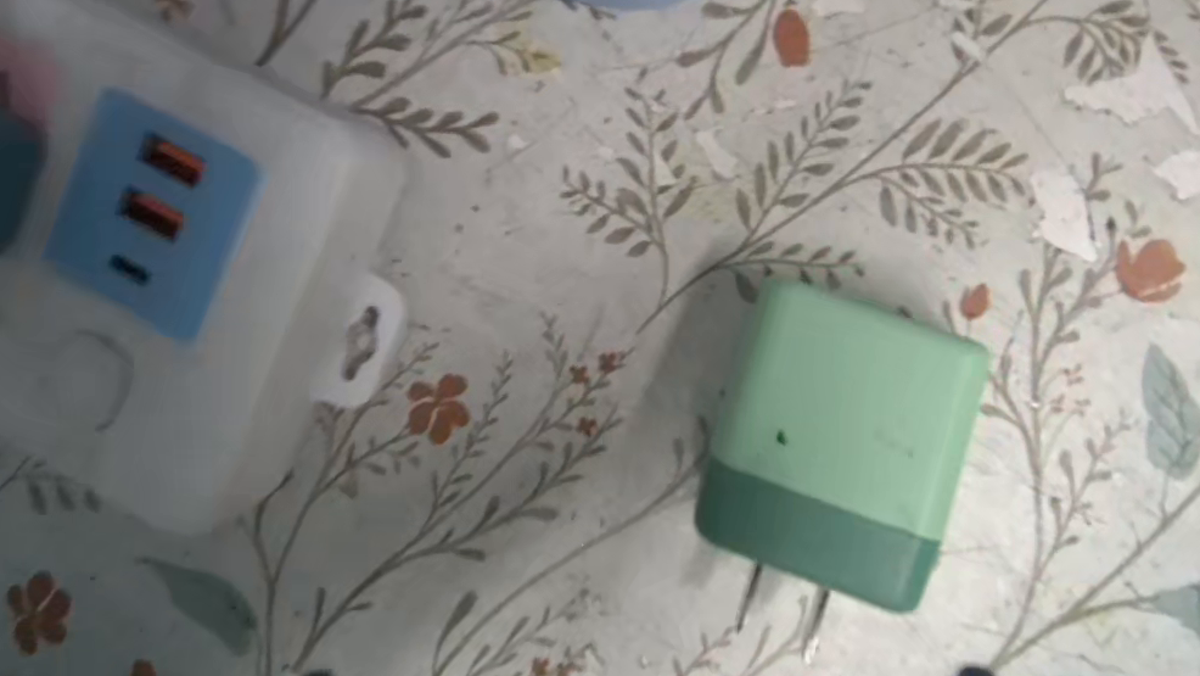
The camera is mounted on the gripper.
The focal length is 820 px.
Input: Which direction, right or left, gets the light green plug over to the white power strip?
a) left
b) right
Output: a) left
Input: With respect to the picture, does the light green plug head down or up to reach the white power strip?
a) down
b) up
Output: b) up
Input: Check this for me: is the light green plug narrower than 2 cm?
a) No
b) Yes
Output: a) No
